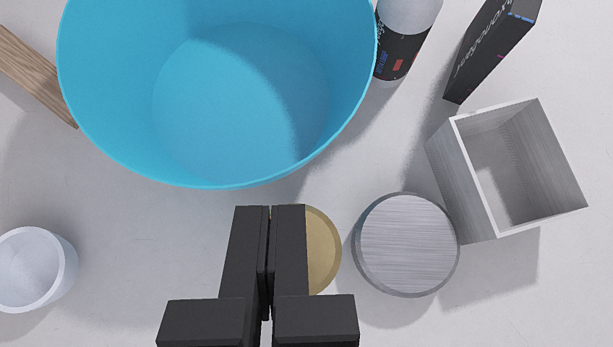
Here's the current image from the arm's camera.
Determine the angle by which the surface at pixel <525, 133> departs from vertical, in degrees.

0

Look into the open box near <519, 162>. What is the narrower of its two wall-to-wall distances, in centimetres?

7.1

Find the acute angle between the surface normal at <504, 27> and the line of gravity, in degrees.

90

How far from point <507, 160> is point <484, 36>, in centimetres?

12.2

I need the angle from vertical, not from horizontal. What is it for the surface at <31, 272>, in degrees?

90

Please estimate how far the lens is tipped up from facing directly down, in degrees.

15

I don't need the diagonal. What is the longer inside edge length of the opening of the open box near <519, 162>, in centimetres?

9.0

